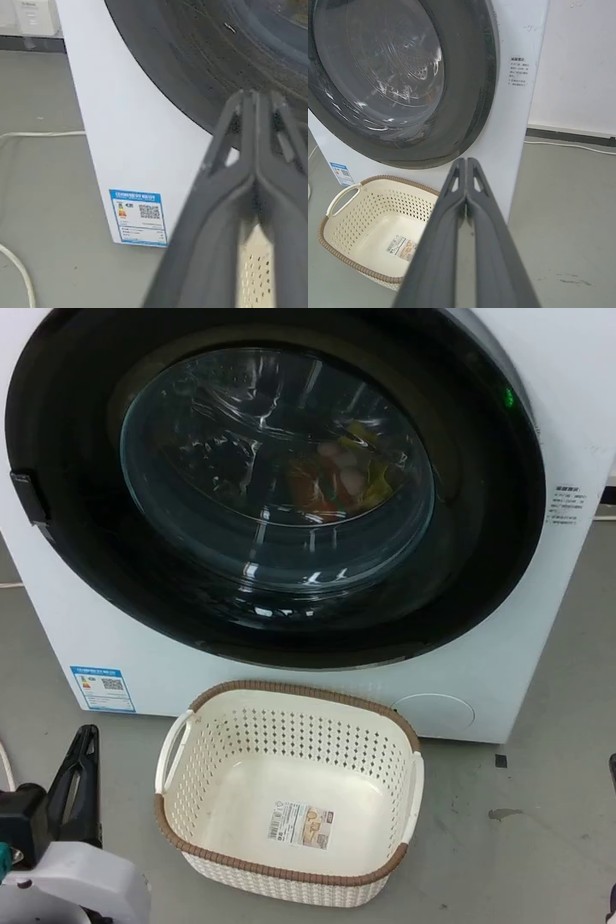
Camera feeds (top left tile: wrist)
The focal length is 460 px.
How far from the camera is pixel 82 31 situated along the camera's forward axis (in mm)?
484

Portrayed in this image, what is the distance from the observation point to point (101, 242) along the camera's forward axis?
771 mm

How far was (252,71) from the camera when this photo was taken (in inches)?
17.50

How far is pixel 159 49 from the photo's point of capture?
43.8 cm

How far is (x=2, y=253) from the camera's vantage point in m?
0.790

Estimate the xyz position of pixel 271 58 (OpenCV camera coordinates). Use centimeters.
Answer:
(11.7, -9.5, 45.2)

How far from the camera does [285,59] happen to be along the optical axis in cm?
45.5

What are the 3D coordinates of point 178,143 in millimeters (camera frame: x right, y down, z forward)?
(29, -11, 558)

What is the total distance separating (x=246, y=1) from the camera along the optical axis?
434 millimetres

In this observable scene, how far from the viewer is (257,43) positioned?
17.64 inches

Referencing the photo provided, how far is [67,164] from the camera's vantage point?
91.5 centimetres

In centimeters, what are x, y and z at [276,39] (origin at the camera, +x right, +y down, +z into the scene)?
(12.3, -11.5, 45.3)
